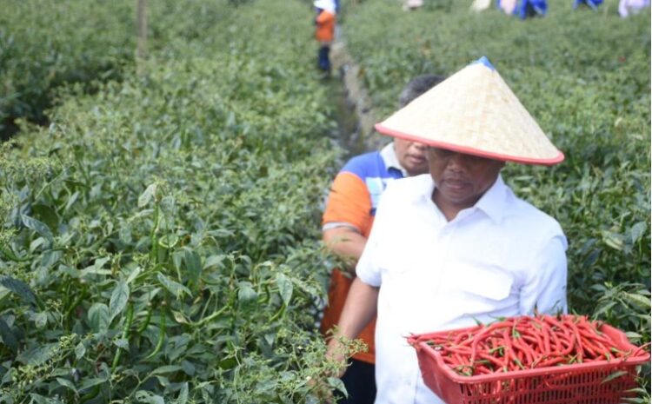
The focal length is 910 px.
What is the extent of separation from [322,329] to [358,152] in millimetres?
5635

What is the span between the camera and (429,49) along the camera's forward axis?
967cm

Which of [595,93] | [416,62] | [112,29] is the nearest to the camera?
[595,93]

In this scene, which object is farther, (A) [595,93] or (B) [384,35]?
(B) [384,35]

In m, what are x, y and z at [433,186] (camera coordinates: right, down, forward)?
(0.32, -0.05, 2.73)

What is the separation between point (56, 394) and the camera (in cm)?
211

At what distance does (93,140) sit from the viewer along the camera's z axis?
141 inches

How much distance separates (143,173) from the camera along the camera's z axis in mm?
3350

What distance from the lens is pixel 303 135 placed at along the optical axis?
5371 millimetres

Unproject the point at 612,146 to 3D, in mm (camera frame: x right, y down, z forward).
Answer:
(1310, -254, 4160)

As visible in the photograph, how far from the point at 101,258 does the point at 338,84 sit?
1237 centimetres

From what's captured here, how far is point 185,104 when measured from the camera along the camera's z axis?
4961 mm

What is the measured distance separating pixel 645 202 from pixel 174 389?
1.75 meters

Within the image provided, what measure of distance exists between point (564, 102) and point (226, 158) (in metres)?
2.17

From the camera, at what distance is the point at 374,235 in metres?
2.81

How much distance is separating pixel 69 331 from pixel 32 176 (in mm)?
662

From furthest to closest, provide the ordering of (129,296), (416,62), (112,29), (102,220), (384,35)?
(384,35), (112,29), (416,62), (102,220), (129,296)

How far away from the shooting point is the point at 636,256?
3.00m

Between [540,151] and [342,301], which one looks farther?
[342,301]

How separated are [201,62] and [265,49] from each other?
202 cm

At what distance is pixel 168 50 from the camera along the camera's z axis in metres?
8.73

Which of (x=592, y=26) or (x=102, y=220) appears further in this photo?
(x=592, y=26)

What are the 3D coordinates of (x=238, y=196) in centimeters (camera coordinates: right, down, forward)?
(-33, -2, 345)
